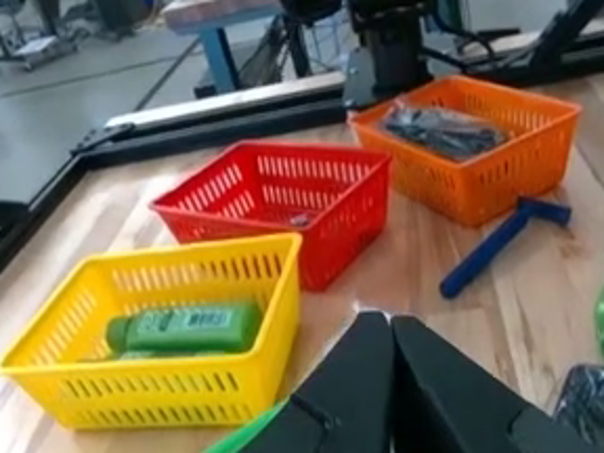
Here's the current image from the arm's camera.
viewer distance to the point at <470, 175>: 45 centimeters.
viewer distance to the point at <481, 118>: 55 centimeters.
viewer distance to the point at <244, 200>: 57 centimeters.
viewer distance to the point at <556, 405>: 32 centimeters.
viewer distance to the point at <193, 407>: 36 centimeters.
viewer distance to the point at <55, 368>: 36 centimeters.
